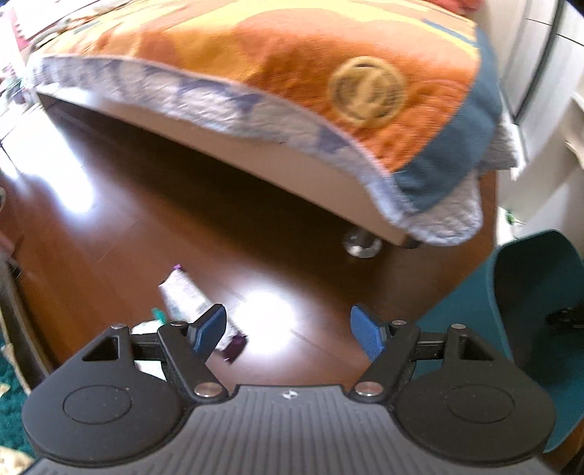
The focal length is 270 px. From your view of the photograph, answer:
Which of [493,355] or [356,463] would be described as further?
[493,355]

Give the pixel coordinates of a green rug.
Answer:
[11,387]

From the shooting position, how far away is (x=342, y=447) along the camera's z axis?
0.044 meters

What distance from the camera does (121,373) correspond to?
6.2cm

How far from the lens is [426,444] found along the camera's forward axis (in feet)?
0.134

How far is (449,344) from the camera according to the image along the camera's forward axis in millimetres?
81

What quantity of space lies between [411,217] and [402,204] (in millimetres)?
21

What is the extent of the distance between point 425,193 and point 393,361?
245mm

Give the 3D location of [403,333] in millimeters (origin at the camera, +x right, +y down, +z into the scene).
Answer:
(44, 30, 93)

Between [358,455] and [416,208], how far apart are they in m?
0.284

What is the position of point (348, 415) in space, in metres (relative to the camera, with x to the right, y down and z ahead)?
(0.015, 0.037, 0.054)

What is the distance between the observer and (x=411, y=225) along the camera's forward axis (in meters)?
0.296

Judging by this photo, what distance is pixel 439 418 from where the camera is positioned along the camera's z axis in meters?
0.047

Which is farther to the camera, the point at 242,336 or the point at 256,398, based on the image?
the point at 242,336

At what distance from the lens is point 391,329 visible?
0.338ft

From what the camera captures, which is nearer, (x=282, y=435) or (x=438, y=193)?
(x=282, y=435)

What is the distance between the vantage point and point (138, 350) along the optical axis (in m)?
0.089

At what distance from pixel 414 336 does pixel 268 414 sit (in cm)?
6.2

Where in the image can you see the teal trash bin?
[471,303]
